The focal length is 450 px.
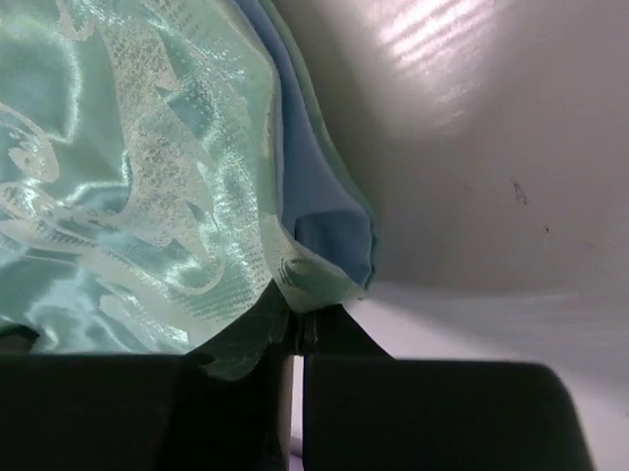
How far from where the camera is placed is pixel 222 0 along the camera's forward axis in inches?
3.72

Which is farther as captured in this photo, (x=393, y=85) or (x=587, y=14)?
(x=393, y=85)

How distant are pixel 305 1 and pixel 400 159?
0.038 meters

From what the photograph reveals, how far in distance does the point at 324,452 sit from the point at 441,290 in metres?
0.094

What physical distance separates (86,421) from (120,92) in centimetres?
12.0

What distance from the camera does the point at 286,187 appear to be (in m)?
0.115

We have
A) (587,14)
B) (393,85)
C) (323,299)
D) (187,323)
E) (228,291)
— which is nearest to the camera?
(587,14)

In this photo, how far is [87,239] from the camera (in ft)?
0.628

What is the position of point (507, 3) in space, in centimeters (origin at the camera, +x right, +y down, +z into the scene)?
(3.0, -3.6, 6.7)

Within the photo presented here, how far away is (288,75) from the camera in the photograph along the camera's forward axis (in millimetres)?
98

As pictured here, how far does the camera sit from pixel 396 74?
85mm

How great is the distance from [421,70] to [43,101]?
0.129 meters

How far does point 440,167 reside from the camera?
0.093 metres

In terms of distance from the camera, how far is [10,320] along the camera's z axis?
0.273 meters

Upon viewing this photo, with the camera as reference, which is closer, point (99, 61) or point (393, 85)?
point (393, 85)

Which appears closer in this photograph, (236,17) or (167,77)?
(236,17)

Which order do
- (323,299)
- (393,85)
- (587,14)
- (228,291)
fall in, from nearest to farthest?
1. (587,14)
2. (393,85)
3. (323,299)
4. (228,291)

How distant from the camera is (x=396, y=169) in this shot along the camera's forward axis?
100 mm

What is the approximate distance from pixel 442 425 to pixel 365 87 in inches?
2.94

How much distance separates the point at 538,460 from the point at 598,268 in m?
0.072

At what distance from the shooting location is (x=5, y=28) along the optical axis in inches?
5.34

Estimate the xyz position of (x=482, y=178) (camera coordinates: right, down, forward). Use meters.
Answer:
(0.034, -0.012, 0.089)

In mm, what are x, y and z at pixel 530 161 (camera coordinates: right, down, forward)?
(40, -14, 81)
